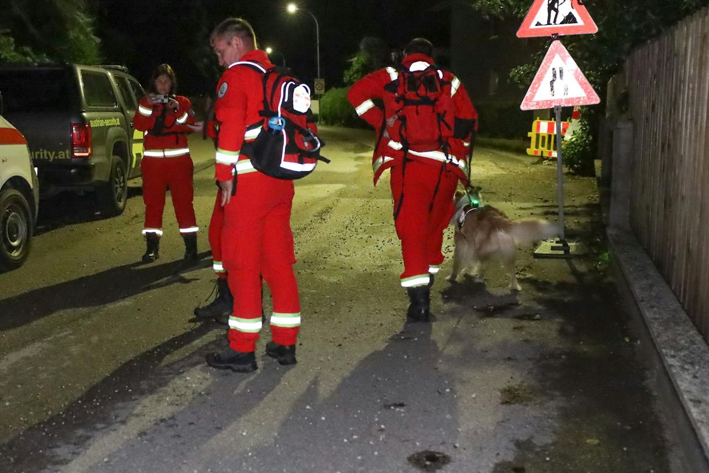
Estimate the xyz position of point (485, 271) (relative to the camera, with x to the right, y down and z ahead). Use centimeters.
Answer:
(119, 32, 765)

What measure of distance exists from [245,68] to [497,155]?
18555 mm

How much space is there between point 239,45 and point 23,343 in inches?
96.4

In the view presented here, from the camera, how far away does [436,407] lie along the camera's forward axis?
442 centimetres

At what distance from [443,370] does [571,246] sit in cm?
387

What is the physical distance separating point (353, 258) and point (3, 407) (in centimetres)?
438

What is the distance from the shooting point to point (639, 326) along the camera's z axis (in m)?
5.71

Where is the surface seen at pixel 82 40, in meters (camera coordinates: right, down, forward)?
(-7.11, -5.12, 21.70)

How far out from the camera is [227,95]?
4737 millimetres

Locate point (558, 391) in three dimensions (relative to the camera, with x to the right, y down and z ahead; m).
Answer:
(1.14, 0.86, 4.68)

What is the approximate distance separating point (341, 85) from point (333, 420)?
67692 mm

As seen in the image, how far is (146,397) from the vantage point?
4.54 m

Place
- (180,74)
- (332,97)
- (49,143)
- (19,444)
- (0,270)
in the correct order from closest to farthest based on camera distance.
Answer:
1. (19,444)
2. (0,270)
3. (49,143)
4. (180,74)
5. (332,97)

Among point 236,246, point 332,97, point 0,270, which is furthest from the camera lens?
point 332,97

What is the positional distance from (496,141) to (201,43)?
1985cm

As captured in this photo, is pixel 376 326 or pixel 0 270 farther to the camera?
pixel 0 270

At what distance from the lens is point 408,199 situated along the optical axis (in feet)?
19.6

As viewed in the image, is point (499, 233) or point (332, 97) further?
point (332, 97)

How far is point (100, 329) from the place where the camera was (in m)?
5.81

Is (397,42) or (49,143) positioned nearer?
(49,143)

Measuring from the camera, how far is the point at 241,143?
471 centimetres

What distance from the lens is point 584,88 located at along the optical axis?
25.5ft

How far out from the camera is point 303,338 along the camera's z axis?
18.6ft
